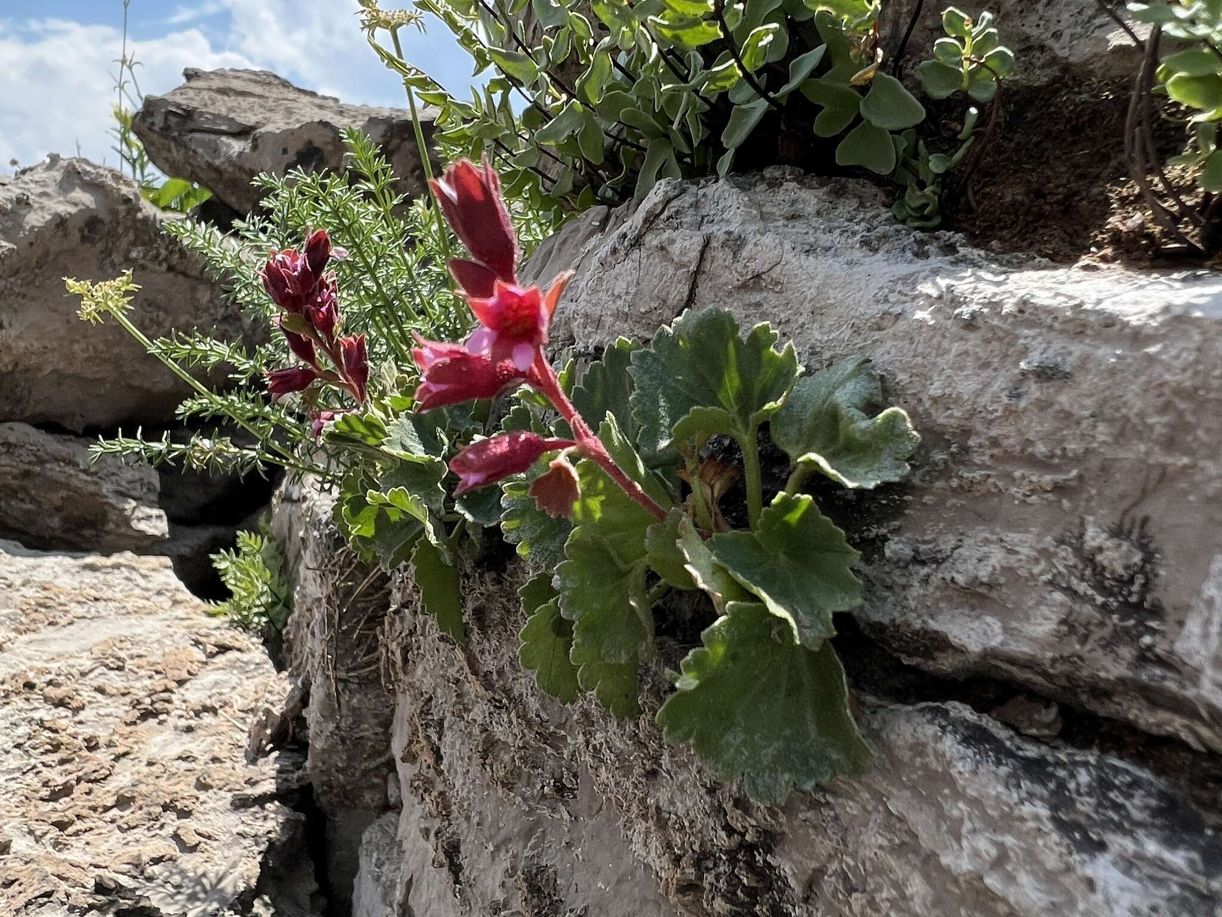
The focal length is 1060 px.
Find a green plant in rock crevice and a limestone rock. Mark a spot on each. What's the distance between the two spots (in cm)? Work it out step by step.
Green plant in rock crevice: at (657, 529), depth ≈ 26.5 cm
Limestone rock: at (264, 131), depth ≈ 93.0 cm
Offset across the image ≈ 43.8 cm
Depth offset = 93.0 − 26.5 = 66.5 cm
Straight-line distance = √(offset across the image² + depth offset²) = √(43.8² + 66.5²) = 79.6 cm
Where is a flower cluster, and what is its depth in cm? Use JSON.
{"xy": [505, 350], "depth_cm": 24.5}
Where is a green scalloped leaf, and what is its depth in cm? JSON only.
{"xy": [606, 590], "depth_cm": 28.2}
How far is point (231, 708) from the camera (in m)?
0.61
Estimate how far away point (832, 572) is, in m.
0.26
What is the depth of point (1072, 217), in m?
0.31
